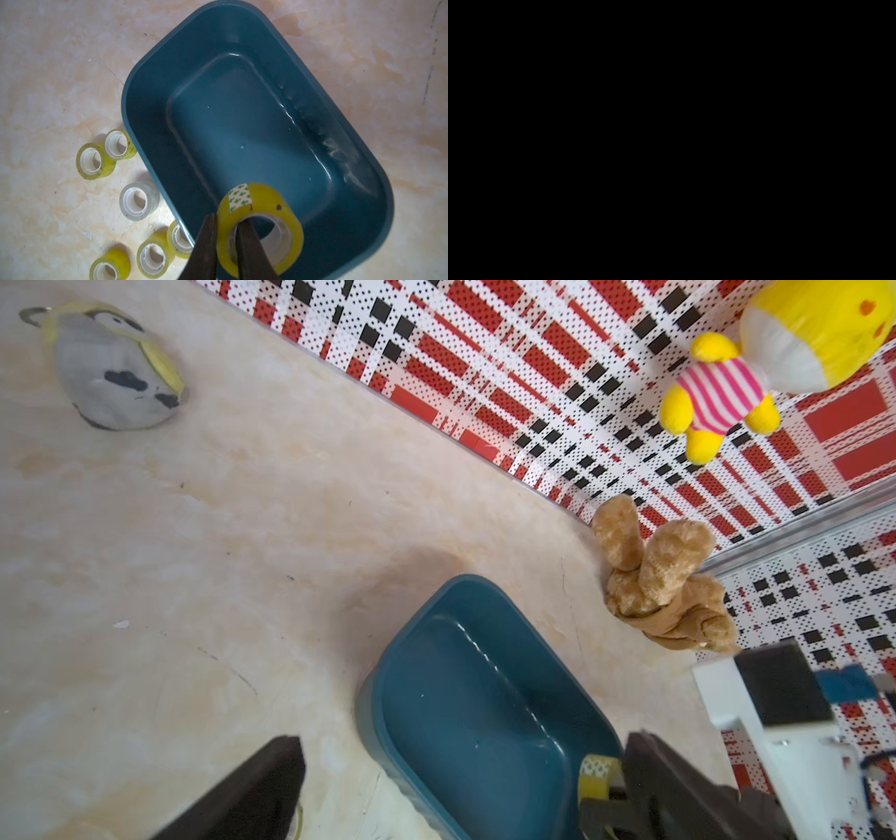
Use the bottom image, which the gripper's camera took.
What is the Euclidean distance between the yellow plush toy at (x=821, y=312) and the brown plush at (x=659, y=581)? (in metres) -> 0.288 meters.
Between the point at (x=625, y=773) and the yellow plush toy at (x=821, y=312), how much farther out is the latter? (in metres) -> 0.190 meters.
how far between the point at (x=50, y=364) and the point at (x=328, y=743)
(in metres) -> 0.318 meters.
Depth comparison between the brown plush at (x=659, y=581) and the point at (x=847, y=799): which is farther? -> The brown plush at (x=659, y=581).
